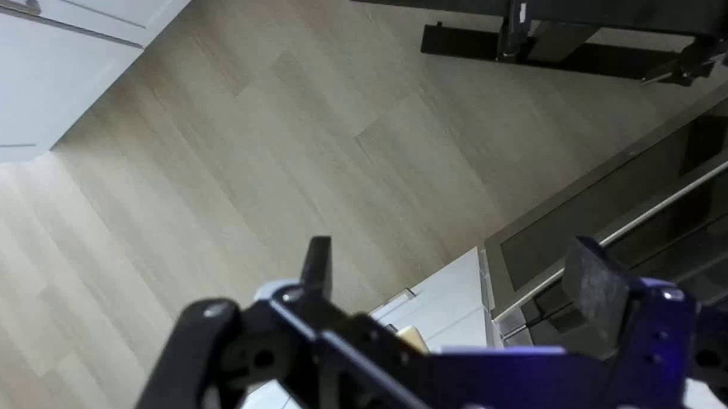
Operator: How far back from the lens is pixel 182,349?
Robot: Around 9.4cm.
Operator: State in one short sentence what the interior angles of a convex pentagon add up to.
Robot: The interior angles of a convex pentagon add up to 540 degrees.
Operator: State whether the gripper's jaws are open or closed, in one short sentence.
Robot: The gripper's jaws are open.
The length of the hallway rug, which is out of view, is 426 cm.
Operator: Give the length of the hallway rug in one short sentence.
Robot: The hallway rug is 426 cm long.
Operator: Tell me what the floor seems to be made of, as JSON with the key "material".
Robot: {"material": "wood or wood-look planks"}
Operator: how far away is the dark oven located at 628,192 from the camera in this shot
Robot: Around 73.2cm.
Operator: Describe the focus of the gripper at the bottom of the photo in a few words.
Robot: Slightly soft and blurry
